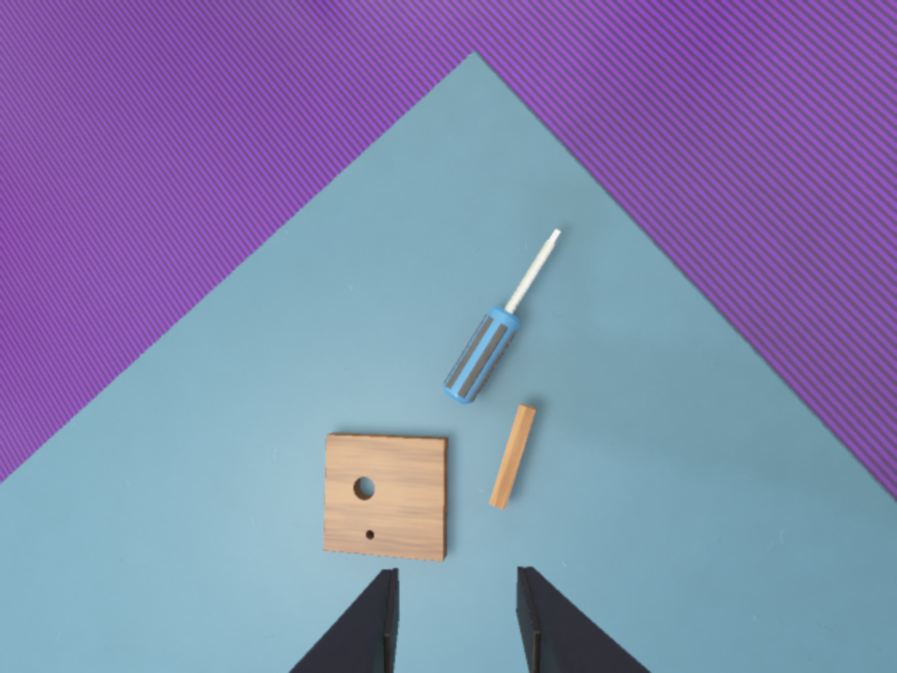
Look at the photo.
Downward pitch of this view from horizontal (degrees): 78
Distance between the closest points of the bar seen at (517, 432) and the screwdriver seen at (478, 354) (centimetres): 3.0
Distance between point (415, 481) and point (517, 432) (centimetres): 8.8
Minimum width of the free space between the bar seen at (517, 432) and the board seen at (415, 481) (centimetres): 3.5
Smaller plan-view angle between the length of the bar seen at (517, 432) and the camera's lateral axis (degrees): 73
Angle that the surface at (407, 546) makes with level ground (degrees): 0
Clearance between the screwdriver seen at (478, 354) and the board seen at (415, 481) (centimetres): 3.1
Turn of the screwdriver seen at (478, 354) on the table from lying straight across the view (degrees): 58
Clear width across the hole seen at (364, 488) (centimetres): 1.8
